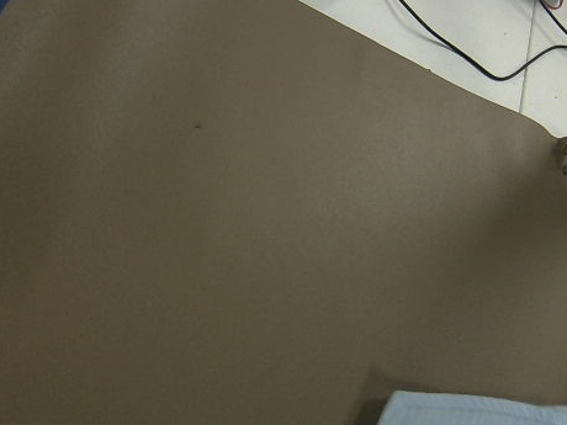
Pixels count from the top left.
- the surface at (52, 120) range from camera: 29.4 centimetres.
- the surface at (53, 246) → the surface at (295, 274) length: 12.2 centimetres.
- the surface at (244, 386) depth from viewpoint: 28.7 centimetres.
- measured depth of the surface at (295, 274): 31.4 centimetres.
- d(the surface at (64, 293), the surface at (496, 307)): 24.8 centimetres.
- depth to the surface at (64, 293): 27.2 centimetres.
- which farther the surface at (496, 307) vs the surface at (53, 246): The surface at (496, 307).
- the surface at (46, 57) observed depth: 30.4 centimetres.
